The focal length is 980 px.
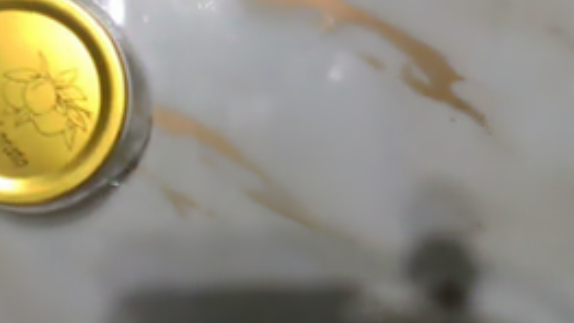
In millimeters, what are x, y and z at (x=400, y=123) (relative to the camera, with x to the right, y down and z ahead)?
(46, -16, 411)

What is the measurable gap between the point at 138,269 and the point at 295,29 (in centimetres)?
11.7

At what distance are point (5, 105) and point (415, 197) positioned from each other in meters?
0.182

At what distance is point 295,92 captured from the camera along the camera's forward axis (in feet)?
1.327

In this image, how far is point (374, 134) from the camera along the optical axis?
410 millimetres

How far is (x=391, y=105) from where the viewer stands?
41.0 centimetres

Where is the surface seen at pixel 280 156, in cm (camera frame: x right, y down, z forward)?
(-0.3, -0.2, 40.5)

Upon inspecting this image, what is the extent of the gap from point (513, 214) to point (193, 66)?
0.144 m

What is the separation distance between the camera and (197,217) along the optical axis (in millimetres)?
401

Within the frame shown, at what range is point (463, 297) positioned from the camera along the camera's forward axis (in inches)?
16.45

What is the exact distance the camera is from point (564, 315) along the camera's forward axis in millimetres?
424

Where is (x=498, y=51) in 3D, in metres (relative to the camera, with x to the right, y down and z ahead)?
(0.085, -0.045, 0.415)

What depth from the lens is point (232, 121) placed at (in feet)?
1.316

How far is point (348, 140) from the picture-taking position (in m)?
0.408

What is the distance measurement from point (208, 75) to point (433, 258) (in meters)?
0.118

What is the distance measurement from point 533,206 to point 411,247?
5.2cm

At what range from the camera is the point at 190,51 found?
15.65 inches

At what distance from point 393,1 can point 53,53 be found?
16.0 centimetres
